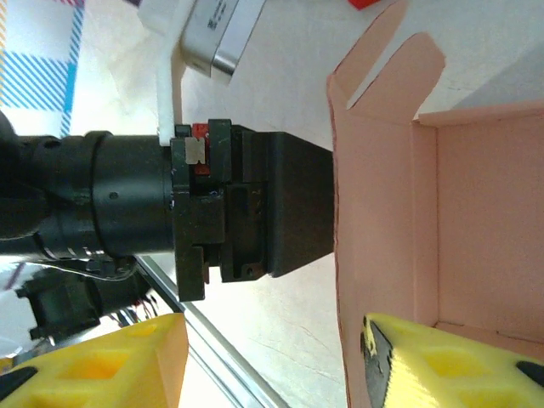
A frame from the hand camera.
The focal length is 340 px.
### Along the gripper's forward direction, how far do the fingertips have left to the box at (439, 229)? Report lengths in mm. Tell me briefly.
The box at (439, 229): 138 mm.

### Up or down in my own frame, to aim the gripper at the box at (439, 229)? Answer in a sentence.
Go down.

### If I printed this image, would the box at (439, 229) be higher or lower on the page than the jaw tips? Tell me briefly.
In the image, the box at (439, 229) appears higher than the jaw tips.

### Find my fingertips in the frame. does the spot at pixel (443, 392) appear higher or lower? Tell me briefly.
The spot at pixel (443, 392) is lower in the frame.

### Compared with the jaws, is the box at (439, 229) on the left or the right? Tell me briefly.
Right, as far as I can tell.

